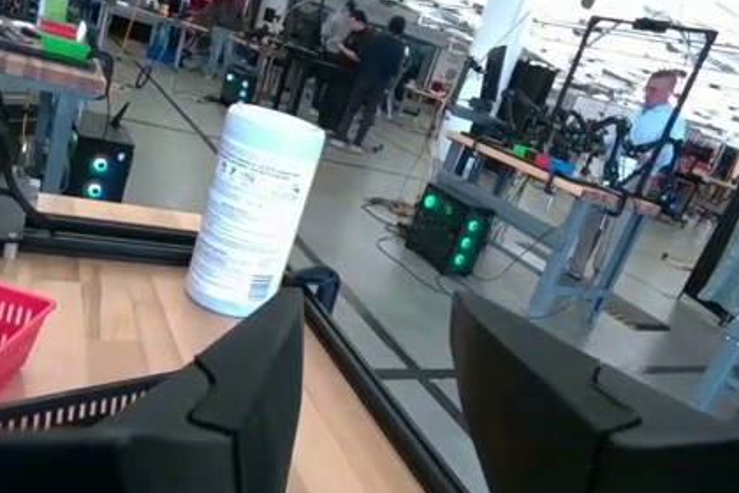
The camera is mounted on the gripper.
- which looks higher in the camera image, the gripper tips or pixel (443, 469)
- the gripper tips
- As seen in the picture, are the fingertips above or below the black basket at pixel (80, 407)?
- above
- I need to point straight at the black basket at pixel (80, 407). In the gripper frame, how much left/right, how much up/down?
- 16.9 cm left, 18.2 cm down
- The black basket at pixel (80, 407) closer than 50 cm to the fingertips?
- yes
